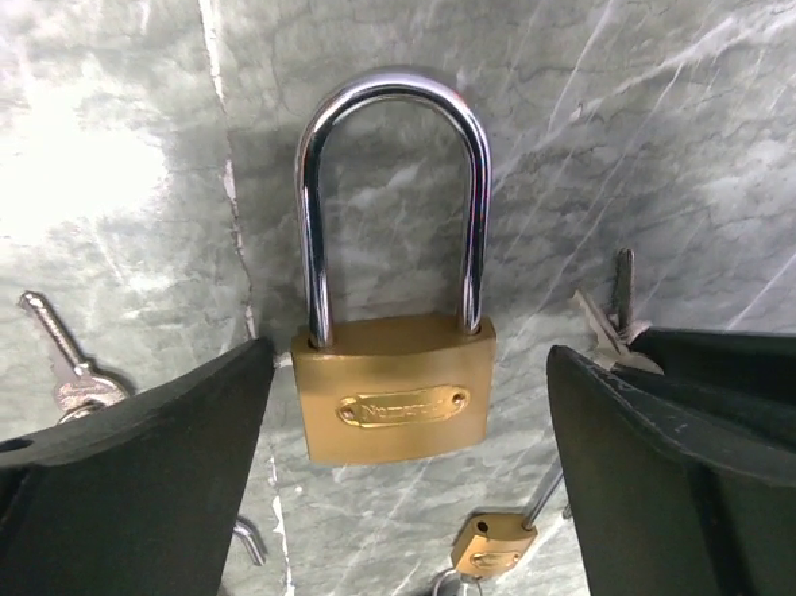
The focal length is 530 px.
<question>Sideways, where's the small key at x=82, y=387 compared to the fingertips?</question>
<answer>91mm left</answer>
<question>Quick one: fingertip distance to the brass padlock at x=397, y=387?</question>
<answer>10mm</answer>
